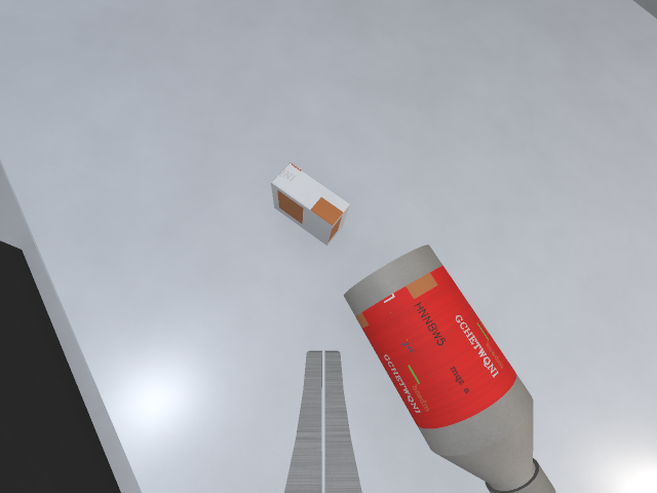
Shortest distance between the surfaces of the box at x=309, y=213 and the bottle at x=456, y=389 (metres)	0.041
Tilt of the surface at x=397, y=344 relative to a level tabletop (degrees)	51
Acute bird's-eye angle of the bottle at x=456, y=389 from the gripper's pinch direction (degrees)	61
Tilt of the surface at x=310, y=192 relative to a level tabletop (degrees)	0
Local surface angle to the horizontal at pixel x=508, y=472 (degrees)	41
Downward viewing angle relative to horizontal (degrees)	69
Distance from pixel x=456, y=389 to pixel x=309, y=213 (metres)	0.131
